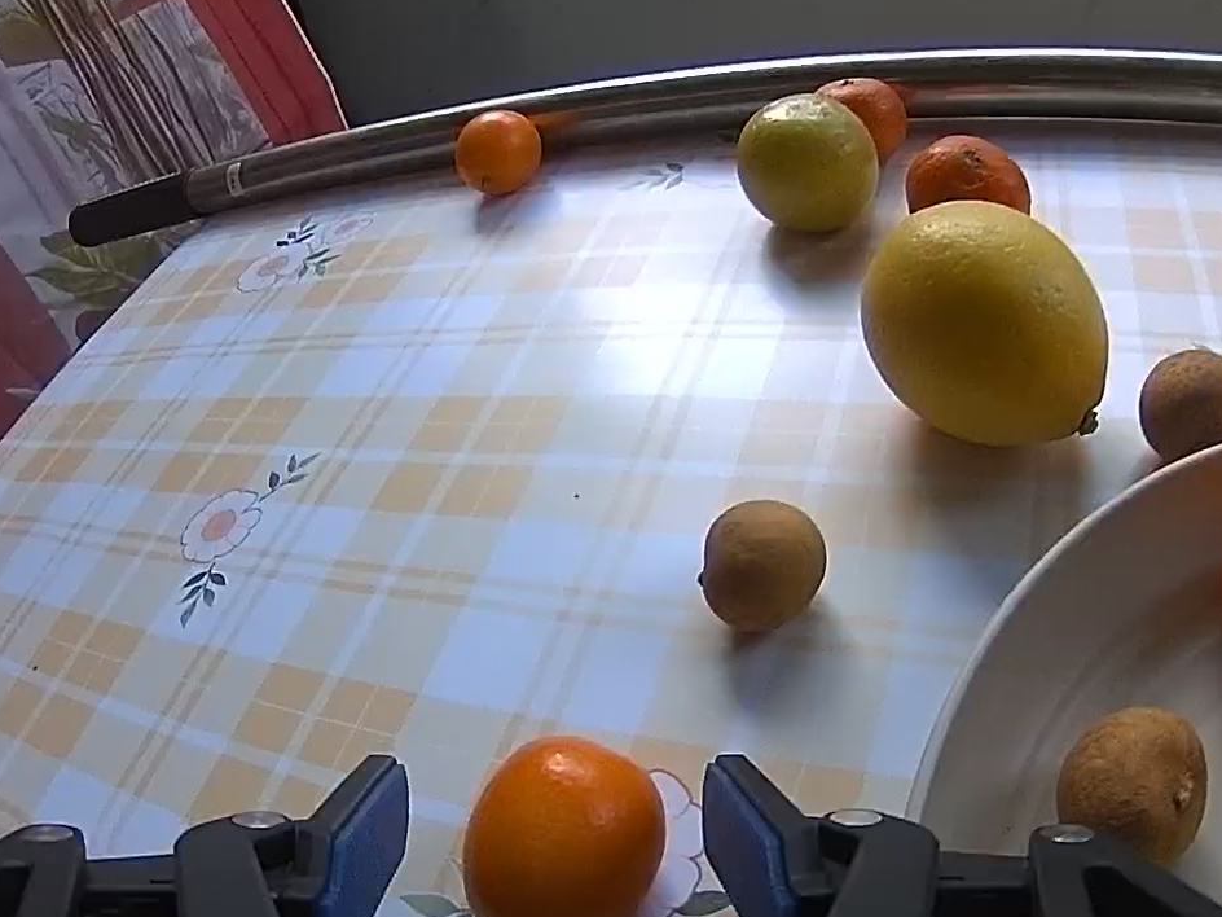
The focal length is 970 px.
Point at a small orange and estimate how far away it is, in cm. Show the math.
Pixel: (563, 849)
Opposite edges: (472, 816), (653, 876)
Size in the image = √((653 − 472)² + (876 − 816)²) = 191 px
Real size ≈ 3.3 cm
Distance from the camera = focal length × real size / size in the image = 970 × 3.3 / 191 = 16.8 cm
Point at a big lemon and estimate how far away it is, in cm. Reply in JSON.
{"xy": [980, 311], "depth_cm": 18.6}
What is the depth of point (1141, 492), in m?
0.160
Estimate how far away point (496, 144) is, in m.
0.378
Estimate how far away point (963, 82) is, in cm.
31.2
